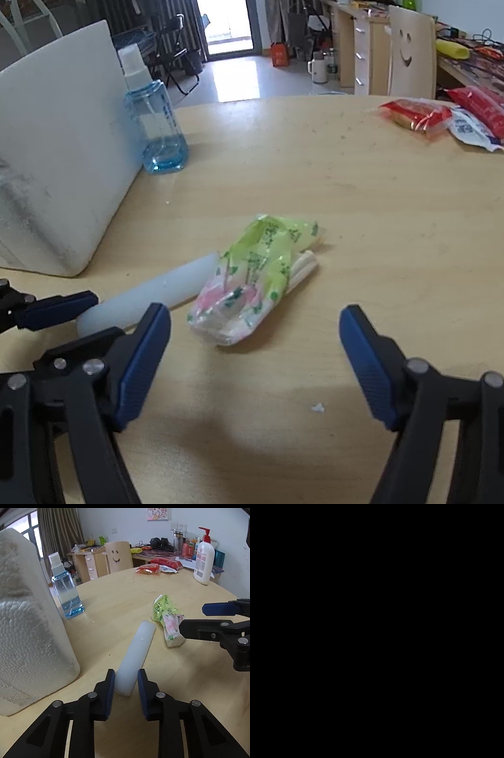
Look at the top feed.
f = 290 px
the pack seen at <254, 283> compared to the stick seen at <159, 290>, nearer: the pack
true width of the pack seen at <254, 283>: 37mm
